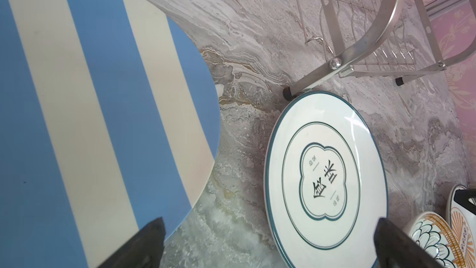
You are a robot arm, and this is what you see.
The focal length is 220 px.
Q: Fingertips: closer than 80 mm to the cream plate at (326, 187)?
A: no
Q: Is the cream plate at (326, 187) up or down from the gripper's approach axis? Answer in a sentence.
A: In the gripper's own frame, pointing straight at the cream plate at (326, 187) requires the gripper to move down.
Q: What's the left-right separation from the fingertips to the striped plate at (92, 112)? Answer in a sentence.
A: Compared with the fingertips, the striped plate at (92, 112) sits off to the side by 12.3 cm left.
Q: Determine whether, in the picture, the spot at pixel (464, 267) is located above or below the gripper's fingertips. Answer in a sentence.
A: In the picture, the spot at pixel (464, 267) is below the gripper's fingertips.
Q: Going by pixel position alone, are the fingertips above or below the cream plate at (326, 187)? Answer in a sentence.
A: In the 2D image, the fingertips are below the cream plate at (326, 187).
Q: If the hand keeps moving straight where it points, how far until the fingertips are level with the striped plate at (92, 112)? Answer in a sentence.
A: Depth-wise, along the approach, the striped plate at (92, 112) lies in front of the fingers by 7.5 cm.
